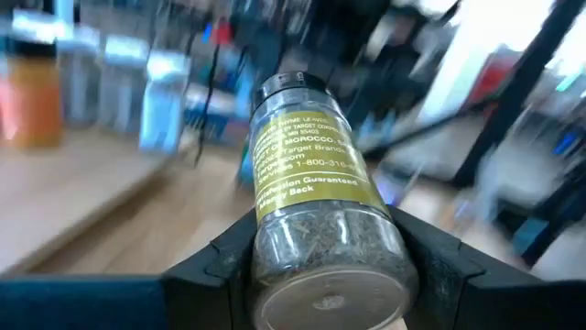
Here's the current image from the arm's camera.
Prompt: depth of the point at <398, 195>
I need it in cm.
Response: 38.0 cm

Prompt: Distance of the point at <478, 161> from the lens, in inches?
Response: 23.9 in

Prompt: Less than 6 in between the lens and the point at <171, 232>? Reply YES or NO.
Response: NO

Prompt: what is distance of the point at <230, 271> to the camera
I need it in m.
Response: 0.061 m

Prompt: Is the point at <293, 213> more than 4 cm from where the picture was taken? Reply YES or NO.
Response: YES

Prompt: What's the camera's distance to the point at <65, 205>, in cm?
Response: 24.6 cm

